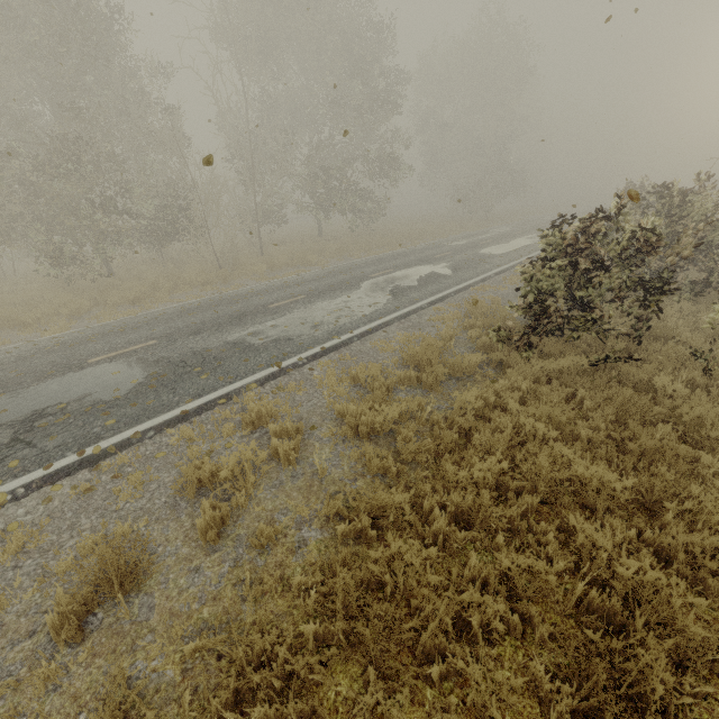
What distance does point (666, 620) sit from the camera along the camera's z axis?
3.06 meters

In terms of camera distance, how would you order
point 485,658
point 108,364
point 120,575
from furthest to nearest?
point 108,364
point 120,575
point 485,658

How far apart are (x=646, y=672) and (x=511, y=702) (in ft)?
3.25

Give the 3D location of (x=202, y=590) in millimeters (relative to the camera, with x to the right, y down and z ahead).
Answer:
(-1563, 2303, 3586)

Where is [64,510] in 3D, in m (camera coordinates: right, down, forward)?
(-3.77, 1.93, 4.60)

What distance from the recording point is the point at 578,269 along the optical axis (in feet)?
21.4

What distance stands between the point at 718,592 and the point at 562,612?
59.3 inches

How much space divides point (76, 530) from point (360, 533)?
3.39 m

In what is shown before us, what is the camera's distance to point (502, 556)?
322 centimetres

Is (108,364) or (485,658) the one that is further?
(108,364)

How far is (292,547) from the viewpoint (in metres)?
4.00

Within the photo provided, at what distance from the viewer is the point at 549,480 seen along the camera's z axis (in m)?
4.38

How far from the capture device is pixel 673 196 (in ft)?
31.9

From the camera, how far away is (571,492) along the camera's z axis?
181 inches

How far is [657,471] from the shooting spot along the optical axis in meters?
4.15

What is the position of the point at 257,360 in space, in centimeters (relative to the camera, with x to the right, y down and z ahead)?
(-227, 1, 803)

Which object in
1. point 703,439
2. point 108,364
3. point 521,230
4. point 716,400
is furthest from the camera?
point 521,230

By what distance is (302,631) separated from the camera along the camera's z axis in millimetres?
3352

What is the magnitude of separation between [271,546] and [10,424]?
17.7ft

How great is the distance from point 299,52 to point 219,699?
31207 millimetres

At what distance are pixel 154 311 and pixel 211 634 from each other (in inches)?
443

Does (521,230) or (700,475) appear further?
(521,230)

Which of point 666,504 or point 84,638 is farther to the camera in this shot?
point 666,504
